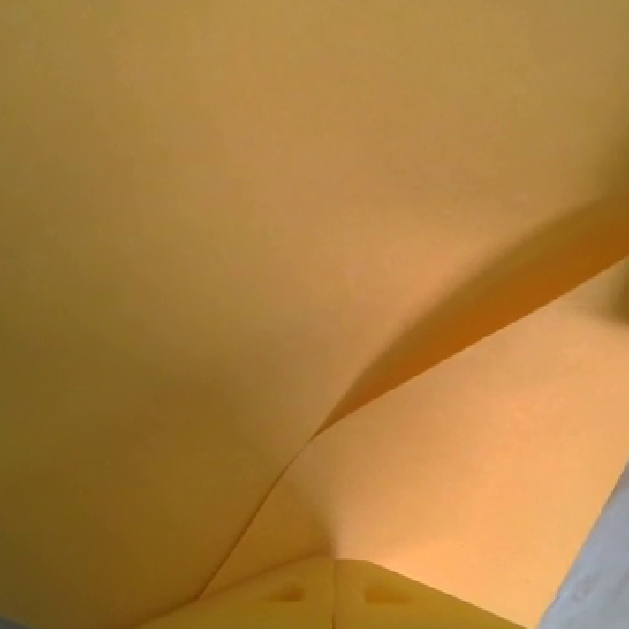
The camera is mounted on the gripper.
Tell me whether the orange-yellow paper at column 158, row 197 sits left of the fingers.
Yes
